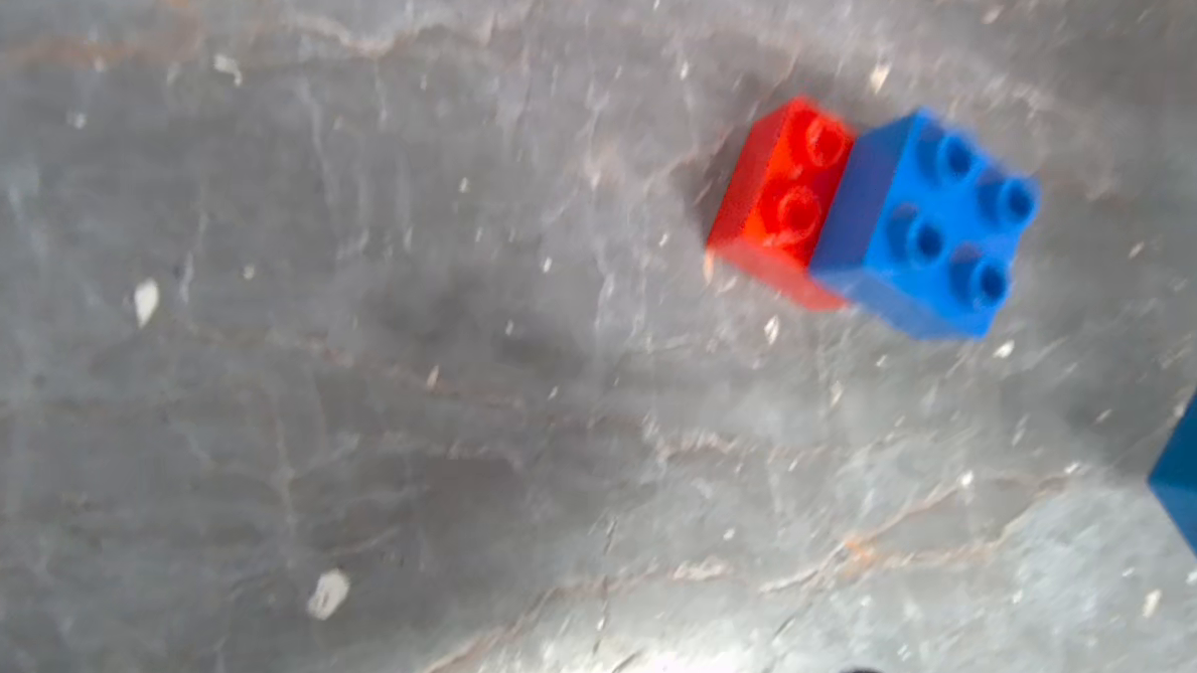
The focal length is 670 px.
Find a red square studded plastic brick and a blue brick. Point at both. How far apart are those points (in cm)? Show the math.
Red square studded plastic brick: at (796, 150), depth ≈ 13.8 cm
Blue brick: at (931, 213), depth ≈ 12.6 cm
Offset across the image ≈ 2.6 cm
Depth offset = 13.8 - 12.6 = 1.2 cm
Distance = √(offset across the image² + depth offset²) = √(2.6² + 1.2²) = 2.9 cm
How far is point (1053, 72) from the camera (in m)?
0.19
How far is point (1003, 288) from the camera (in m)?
0.13
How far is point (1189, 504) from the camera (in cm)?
16.1
